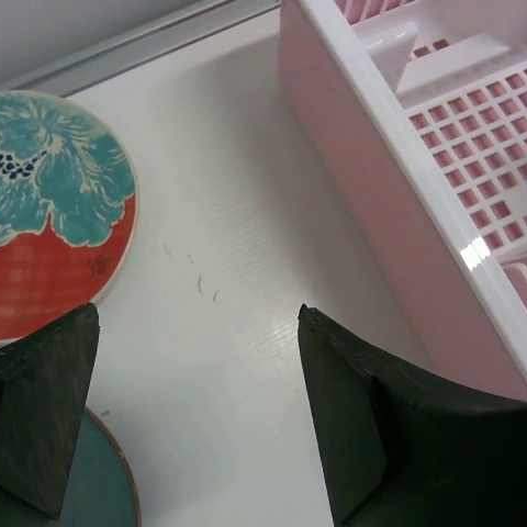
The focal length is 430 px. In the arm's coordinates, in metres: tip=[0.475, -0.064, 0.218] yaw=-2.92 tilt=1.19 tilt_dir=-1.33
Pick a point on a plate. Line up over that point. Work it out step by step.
Plate: at (4, 216)
Going straight down, the gripper lands at: (220, 366)
Offset right in the image ≈ -0.180 m
Offset up in the image ≈ 0.123 m
Image right, in the arm's axes = (cos(yaw), sin(yaw)) = (cos(-2.92), sin(-2.92)) = (-0.976, -0.220)
Image up, in the arm's axes = (-sin(yaw), cos(yaw)) = (0.220, -0.976)
Move = offset right * image right + offset up * image up = -0.180 * (-0.976, -0.220) + 0.123 * (0.220, -0.976) = (0.203, -0.080) m
Goal = tip + move = (0.475, -0.064) + (0.203, -0.080) = (0.678, -0.144) m
Distance to move = sqrt(0.203^2 + (-0.080)^2) = 0.218 m
Lined up to begin with (within 0.02 m)? 0.218 >= 0.02, so no
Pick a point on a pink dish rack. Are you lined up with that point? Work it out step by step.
Pink dish rack: at (428, 101)
Going straight down, the gripper lands at: (220, 366)
Offset right in the image ≈ 0.187 m
Offset up in the image ≈ 0.225 m
Image right, in the arm's axes = (cos(yaw), sin(yaw)) = (cos(-2.92), sin(-2.92)) = (-0.976, -0.220)
Image up, in the arm's axes = (-sin(yaw), cos(yaw)) = (0.220, -0.976)
Move = offset right * image right + offset up * image up = 0.187 * (-0.976, -0.220) + 0.225 * (0.220, -0.976) = (-0.133, -0.261) m
Goal = tip + move = (0.475, -0.064) + (-0.133, -0.261) = (0.342, -0.325) m
Distance to move = sqrt((-0.133)^2 + (-0.261)^2) = 0.293 m
Lined up (within 0.02 m)? 0.293 >= 0.02, so no
